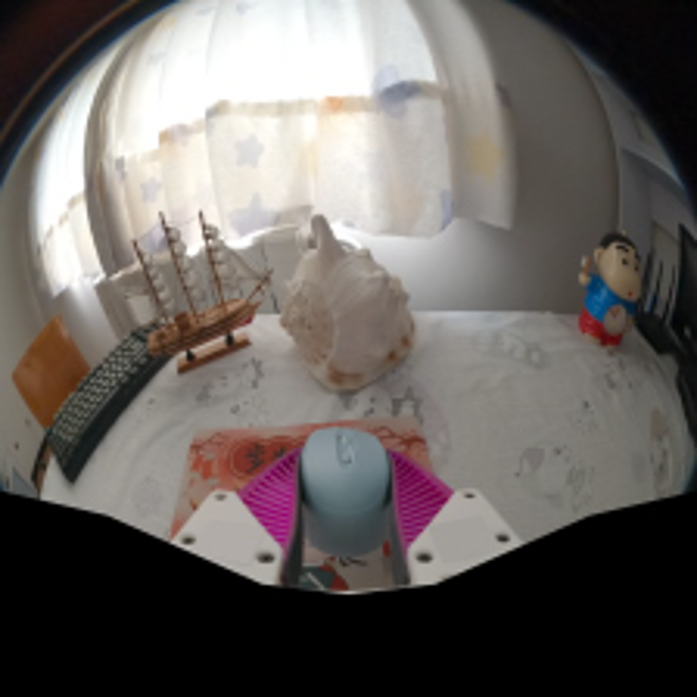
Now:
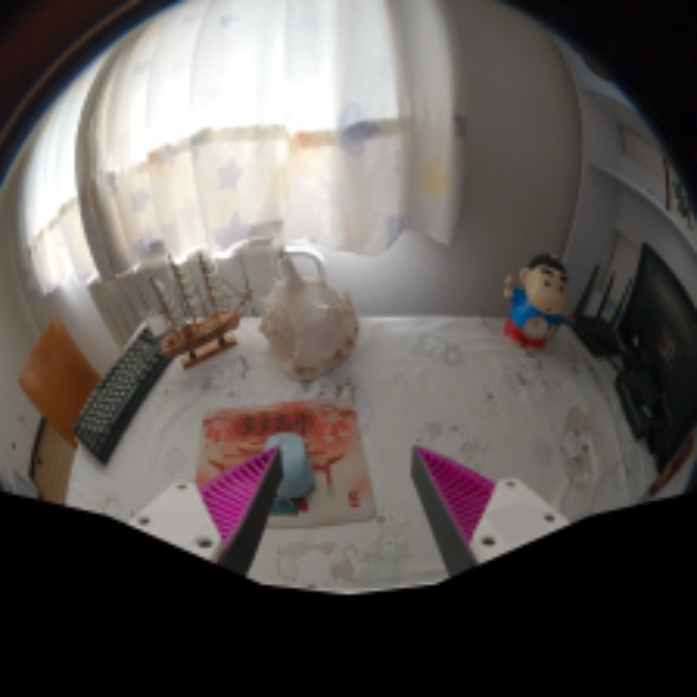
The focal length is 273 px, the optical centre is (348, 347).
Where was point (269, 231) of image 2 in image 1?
[296, 218]
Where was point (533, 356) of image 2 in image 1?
[614, 355]
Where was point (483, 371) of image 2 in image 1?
[573, 374]
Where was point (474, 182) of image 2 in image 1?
[524, 162]
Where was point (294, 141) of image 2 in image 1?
[323, 107]
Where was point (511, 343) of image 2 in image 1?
[591, 341]
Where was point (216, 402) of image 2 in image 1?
[212, 420]
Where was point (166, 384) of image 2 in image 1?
[153, 392]
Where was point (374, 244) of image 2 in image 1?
[427, 222]
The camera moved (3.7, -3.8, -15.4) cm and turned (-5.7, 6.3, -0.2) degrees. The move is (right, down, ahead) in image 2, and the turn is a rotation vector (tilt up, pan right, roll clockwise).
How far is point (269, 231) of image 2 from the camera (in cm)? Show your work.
Same point in image 1: (296, 218)
Lens distortion: too large to triangulate
Depth by eye ≈ 69.0 cm
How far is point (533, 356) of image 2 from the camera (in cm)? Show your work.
Same point in image 1: (614, 355)
Lens distortion: too large to triangulate
Depth by eye ≈ 52.2 cm
